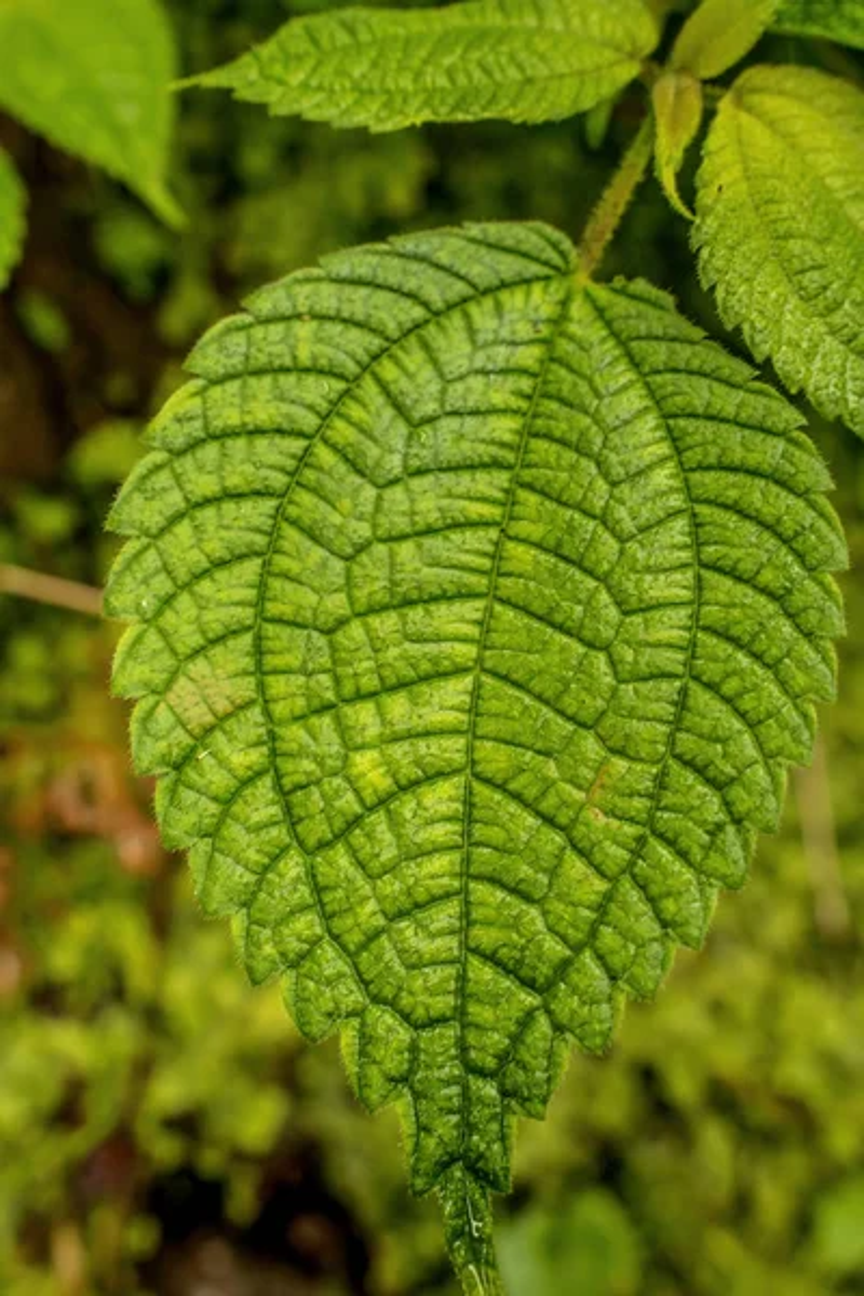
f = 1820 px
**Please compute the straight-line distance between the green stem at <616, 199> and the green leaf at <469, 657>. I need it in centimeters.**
5.3 cm

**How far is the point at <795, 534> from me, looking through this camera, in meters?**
0.169 m

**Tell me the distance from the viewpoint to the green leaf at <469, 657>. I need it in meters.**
0.170 m

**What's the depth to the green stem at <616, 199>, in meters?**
0.188 m

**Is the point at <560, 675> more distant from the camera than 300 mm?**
no

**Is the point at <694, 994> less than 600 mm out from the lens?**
yes

